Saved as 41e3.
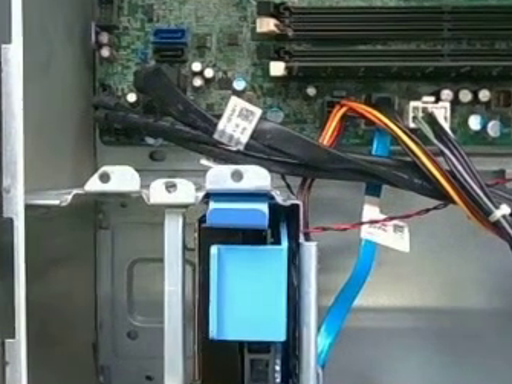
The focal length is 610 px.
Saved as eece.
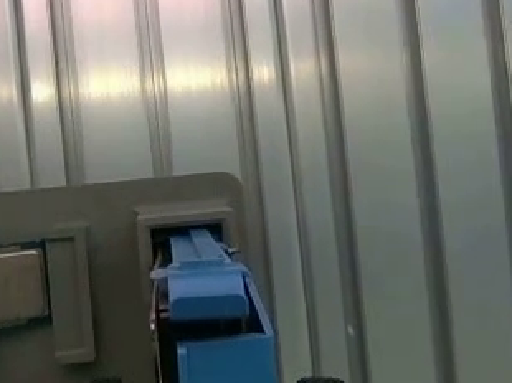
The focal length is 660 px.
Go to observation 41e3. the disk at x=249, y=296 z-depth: 0.165 meters
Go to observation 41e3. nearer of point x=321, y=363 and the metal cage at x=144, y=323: Point x=321, y=363
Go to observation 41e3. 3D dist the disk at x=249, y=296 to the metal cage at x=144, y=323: 0.173 meters
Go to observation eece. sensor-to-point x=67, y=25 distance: 0.293 meters
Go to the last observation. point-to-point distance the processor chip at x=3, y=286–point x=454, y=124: 0.216 meters
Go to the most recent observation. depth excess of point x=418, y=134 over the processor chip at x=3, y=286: 0.045 meters
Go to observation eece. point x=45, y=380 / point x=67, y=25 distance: 0.161 meters
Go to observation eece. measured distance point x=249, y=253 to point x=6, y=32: 0.151 meters
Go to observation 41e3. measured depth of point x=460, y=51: 0.292 meters
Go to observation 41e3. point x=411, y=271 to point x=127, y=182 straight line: 0.204 meters
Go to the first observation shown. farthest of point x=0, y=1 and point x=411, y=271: Point x=411, y=271
